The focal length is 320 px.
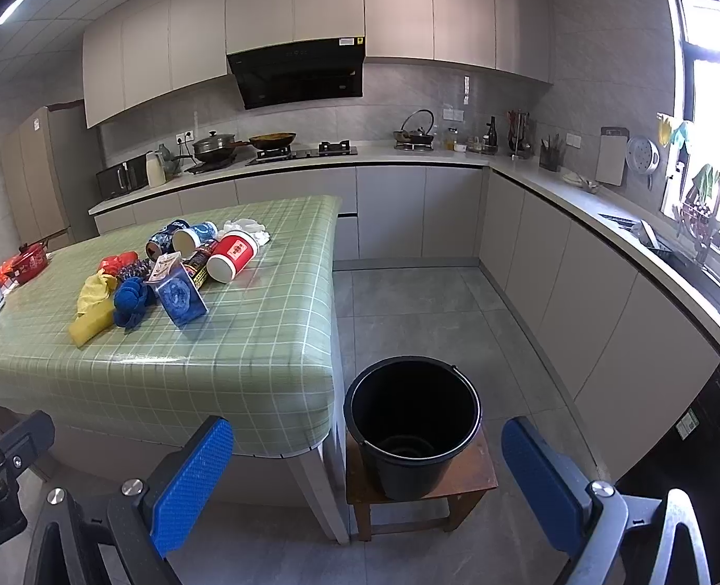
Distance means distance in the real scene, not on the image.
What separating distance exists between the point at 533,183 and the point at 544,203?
13.9 centimetres

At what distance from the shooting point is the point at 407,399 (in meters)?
0.64

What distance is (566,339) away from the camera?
3.954 ft

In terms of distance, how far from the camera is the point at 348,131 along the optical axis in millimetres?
2203

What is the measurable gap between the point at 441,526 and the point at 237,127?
2.72m

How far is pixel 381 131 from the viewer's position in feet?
7.26

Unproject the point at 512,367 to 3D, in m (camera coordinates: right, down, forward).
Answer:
(0.753, 0.356, 1.422)

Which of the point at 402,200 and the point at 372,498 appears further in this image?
the point at 402,200

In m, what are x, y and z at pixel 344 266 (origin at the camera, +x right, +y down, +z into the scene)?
(-0.109, -0.181, 2.234)

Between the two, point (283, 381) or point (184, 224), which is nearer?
point (283, 381)

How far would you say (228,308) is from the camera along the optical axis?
43.5cm

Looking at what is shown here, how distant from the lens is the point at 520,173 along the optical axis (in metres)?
1.55

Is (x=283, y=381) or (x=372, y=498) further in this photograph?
(x=372, y=498)

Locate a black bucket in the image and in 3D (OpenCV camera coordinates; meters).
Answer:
(413,425), at (0.122, 0.303, 0.682)

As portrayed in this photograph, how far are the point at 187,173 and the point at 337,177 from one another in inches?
45.91

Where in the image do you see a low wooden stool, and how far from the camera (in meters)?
(473, 480), 0.594 meters

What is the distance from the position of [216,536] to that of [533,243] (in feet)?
6.22

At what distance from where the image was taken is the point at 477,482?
1.934 ft

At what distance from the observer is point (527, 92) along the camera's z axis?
6.440 feet
